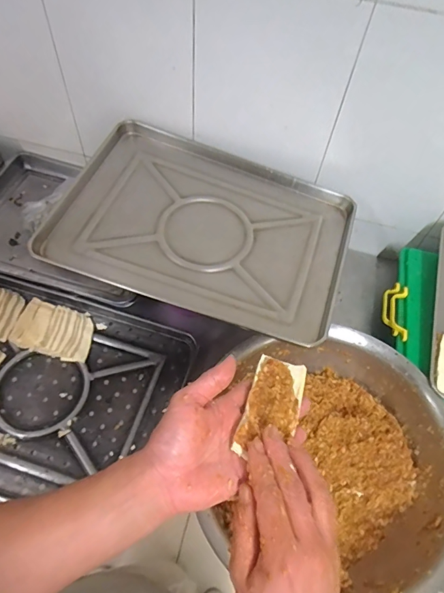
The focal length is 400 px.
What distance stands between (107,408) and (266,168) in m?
0.633

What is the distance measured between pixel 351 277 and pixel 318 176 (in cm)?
27.8

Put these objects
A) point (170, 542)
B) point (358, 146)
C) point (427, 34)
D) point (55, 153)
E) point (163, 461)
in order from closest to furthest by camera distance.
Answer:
point (163, 461) → point (427, 34) → point (358, 146) → point (55, 153) → point (170, 542)

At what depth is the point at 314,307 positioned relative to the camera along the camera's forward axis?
29.69 inches

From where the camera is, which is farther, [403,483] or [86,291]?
[86,291]

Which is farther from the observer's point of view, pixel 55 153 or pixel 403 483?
pixel 55 153

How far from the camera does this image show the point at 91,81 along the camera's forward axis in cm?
105.2

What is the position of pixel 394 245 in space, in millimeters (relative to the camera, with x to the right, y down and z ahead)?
(445, -131, 1028)

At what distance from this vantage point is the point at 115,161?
89.2 cm

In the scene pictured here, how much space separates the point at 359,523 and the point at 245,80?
88.5cm

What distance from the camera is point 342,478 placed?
73.3 centimetres

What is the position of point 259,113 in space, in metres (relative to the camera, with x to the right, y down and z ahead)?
(0.081, -0.394, 0.859)

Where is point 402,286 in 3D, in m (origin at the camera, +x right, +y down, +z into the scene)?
(0.404, -0.022, 0.894)

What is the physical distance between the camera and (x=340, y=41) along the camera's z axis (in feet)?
2.298

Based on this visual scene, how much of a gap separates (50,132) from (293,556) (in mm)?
1304

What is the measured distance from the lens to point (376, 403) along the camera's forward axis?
2.634ft

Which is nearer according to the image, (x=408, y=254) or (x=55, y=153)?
(x=408, y=254)

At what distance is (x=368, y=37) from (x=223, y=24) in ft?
0.854

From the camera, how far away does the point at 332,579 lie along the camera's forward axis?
326 millimetres

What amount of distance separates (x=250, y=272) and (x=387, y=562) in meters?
0.557

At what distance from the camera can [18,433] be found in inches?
30.86

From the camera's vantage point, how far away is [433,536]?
0.648 meters

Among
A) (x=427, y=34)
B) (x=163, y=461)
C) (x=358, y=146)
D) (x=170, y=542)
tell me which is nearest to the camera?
(x=163, y=461)
